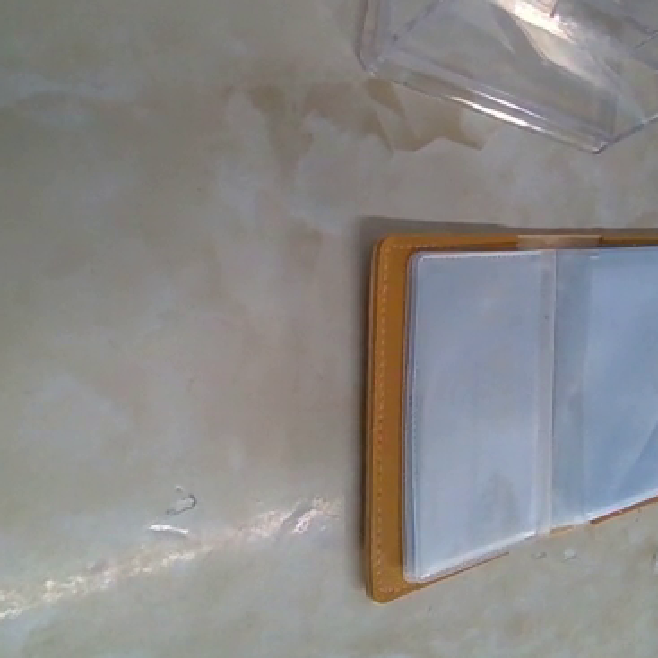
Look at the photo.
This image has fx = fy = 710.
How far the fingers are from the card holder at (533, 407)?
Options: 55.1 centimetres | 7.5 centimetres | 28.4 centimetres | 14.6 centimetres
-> 14.6 centimetres
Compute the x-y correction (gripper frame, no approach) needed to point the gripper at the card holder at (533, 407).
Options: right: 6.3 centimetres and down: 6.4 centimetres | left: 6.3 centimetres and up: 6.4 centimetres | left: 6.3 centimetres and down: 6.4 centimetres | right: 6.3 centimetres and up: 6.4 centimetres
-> right: 6.3 centimetres and down: 6.4 centimetres
